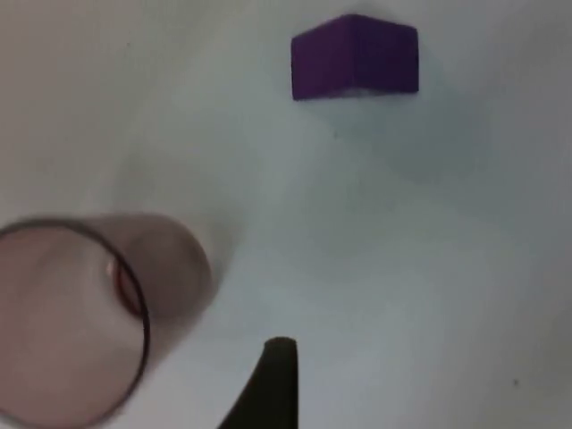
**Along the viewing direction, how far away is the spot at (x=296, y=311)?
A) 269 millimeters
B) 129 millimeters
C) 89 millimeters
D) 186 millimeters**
A

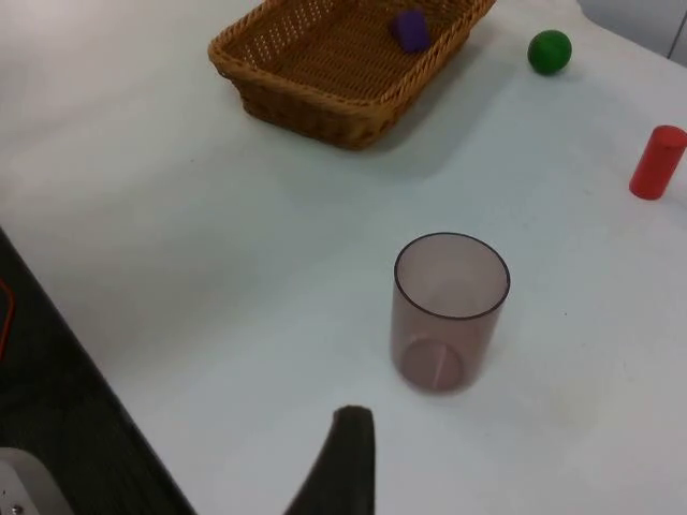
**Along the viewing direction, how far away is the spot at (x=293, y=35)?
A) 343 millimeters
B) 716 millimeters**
B

